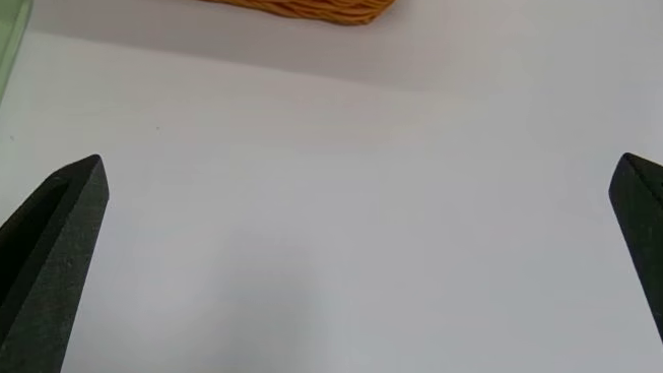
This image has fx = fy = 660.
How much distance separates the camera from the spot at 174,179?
28.7 cm.
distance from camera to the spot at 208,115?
It's roughly 31.2 cm from the lens.
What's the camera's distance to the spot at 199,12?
The spot at 199,12 sits about 34.7 cm away.
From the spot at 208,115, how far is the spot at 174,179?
I'd say 4.1 cm.
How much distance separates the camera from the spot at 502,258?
It's roughly 31.2 cm from the lens.
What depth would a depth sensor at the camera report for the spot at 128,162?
Depth: 28.6 cm.
